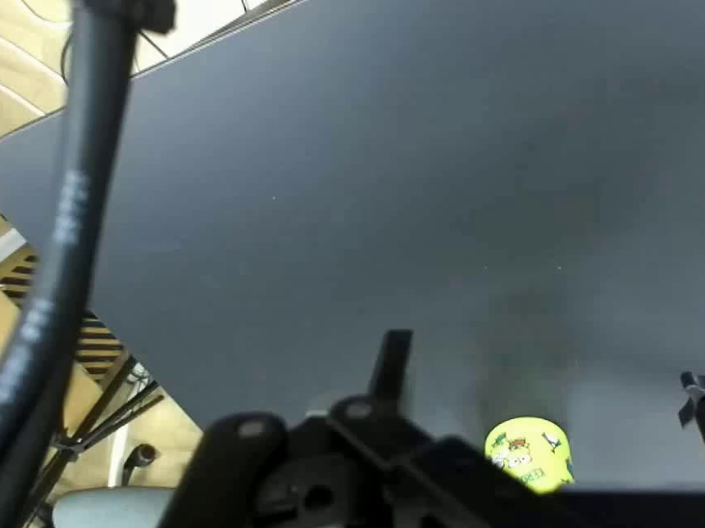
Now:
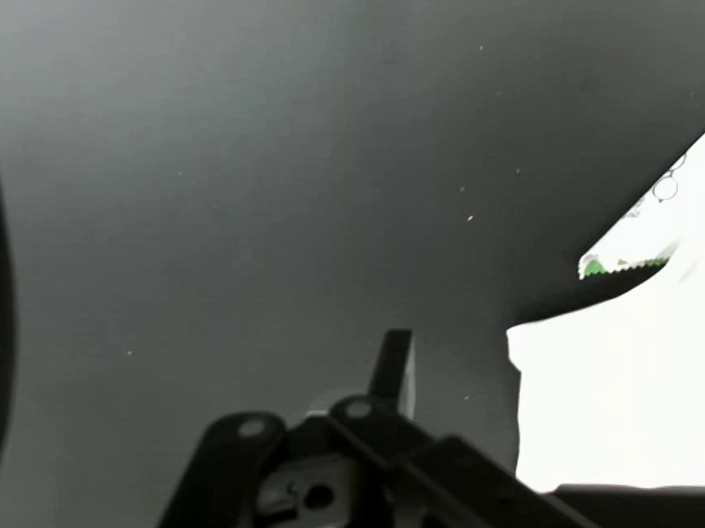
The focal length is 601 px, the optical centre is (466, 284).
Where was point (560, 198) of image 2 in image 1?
out of view
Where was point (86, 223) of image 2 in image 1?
[548, 190]
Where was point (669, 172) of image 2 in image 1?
out of view
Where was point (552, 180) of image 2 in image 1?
out of view
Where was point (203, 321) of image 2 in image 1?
[609, 239]
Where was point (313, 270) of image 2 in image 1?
[684, 197]
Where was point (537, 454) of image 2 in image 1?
out of view
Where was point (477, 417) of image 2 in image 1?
out of view
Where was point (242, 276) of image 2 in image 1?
[639, 207]
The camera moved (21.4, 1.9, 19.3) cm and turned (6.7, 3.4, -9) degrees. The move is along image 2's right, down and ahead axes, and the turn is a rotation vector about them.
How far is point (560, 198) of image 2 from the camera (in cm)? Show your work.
In image 1: out of view, so can't triangulate
Depth by eye: about 25.5 cm
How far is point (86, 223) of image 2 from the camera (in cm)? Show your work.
In image 1: (548, 190)
Lens distortion: small
With the camera's turn undone = (548, 190) rotated by (-6.7, -3.4, 9) degrees = (519, 272)
Shift in x = 519 - 86 = 433 px
Pixels from centre = 519 - 466 = 53 px
Depth = (focal length * move right - pixels from centre * move ahead) / shift = (601 * 21.4 - 53 * 19.3) / 433 = (12861.4 - 1022.9) / 433 = 11838.5 / 433 = 27.3 cm
